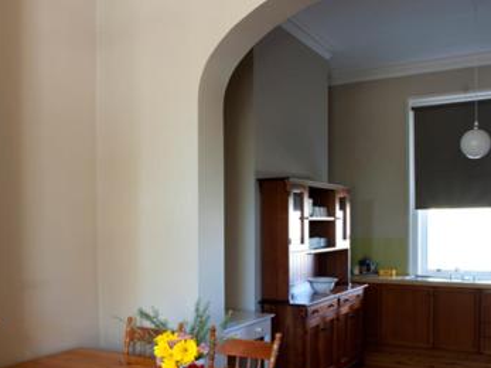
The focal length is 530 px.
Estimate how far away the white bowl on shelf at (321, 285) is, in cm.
484.4
